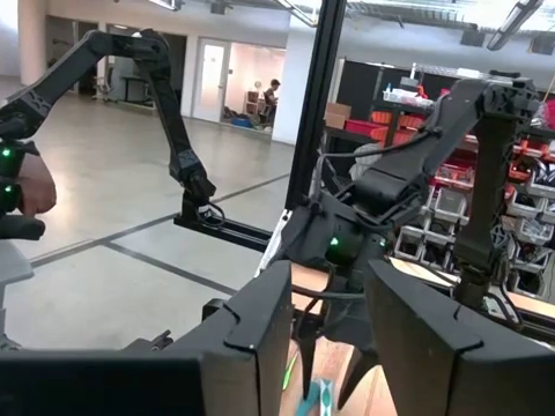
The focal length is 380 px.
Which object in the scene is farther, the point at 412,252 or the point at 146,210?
the point at 146,210

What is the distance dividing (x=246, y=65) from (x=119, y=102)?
200.3 cm

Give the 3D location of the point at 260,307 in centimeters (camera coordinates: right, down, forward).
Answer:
(-0.3, 2.0, 7.4)

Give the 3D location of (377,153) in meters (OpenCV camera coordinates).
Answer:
(0.121, -0.066, 0.447)

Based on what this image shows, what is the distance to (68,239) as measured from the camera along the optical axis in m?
2.35

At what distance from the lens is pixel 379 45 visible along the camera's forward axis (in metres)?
4.44

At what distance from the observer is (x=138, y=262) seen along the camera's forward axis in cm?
222.3

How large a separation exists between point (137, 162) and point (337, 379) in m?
4.19

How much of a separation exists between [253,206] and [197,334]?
3299mm

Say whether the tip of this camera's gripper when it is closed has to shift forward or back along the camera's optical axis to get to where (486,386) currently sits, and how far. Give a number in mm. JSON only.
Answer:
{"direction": "back", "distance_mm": 59}

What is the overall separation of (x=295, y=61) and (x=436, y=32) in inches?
67.06

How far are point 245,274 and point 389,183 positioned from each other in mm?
1974

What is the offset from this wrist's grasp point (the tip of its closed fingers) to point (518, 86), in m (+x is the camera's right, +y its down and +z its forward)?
(0.314, -0.185, 0.386)

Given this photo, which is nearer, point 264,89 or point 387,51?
point 387,51

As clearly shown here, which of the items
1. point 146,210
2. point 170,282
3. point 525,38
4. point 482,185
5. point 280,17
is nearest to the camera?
point 482,185

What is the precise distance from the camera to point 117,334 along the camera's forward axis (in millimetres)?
1636

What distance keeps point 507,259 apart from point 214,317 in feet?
2.29

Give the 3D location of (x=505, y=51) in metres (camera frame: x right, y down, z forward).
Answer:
(2.506, -1.721, 3.983)

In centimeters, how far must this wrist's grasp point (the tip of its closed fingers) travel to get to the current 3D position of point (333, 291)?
29.7

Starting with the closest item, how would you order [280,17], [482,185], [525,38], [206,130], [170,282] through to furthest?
[482,185] → [170,282] → [525,38] → [280,17] → [206,130]

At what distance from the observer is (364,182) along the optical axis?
1.375 ft

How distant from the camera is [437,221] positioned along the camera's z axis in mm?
2168

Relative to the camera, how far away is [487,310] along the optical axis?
0.65 metres

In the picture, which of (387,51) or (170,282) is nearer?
(170,282)

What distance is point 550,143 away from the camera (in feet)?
5.83

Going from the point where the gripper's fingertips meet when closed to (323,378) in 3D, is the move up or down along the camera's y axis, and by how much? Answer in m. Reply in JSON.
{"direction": "down", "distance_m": 0.194}

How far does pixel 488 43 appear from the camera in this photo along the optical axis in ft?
13.15
